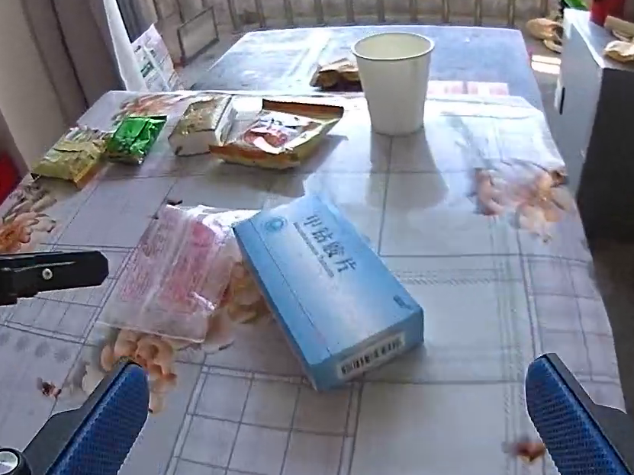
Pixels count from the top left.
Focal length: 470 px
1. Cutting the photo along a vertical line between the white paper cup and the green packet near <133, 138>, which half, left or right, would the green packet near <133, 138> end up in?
Left
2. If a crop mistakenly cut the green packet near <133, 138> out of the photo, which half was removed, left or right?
Left
